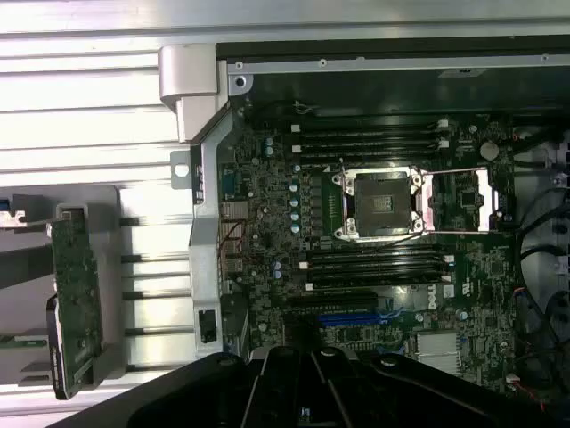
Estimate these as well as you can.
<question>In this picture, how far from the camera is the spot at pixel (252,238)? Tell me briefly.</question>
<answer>35.3 cm from the camera.</answer>
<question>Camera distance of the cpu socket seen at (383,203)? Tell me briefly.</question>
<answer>The depth is 36.0 cm.</answer>
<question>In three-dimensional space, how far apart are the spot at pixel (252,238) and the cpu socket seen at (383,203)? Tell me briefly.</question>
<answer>That's roughly 13.8 cm.</answer>
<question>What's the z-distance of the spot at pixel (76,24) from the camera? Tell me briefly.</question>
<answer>About 36.5 cm.</answer>
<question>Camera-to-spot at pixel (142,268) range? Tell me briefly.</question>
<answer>Roughly 37.7 cm.</answer>
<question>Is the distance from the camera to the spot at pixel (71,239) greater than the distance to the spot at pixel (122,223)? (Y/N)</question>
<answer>N</answer>
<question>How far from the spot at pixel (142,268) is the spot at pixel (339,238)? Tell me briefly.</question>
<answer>21.3 cm</answer>
